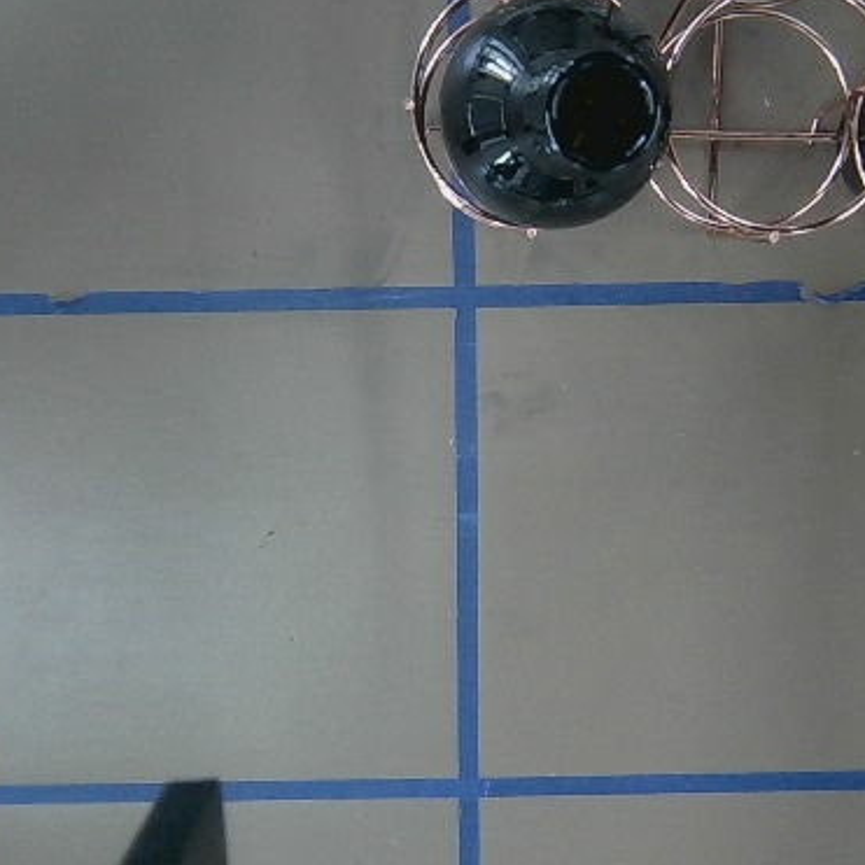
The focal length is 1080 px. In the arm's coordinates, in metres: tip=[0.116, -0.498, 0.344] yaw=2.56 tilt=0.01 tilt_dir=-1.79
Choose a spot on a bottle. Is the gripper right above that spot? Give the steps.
Bottle: at (551, 82)
Where the gripper would land: (497, 461)
Offset right in the image ≈ 0.007 m
Offset up in the image ≈ 0.121 m
Image right, in the arm's axes = (cos(yaw), sin(yaw)) = (cos(2.56), sin(2.56)) = (-0.836, 0.549)
Image up, in the arm's axes = (-sin(yaw), cos(yaw)) = (-0.549, -0.836)
Move = offset right × image right + offset up × image up = 0.007 × (-0.836, 0.549) + 0.121 × (-0.549, -0.836) = (-0.072, -0.097) m
New position = tip + move = (0.116, -0.498) + (-0.072, -0.097) = (0.044, -0.595) m
Length of the move = √((-0.072)² + (-0.097)²) = 0.121 m
Lined up (within 0.02 m)? 0.121 ≥ 0.02, so no
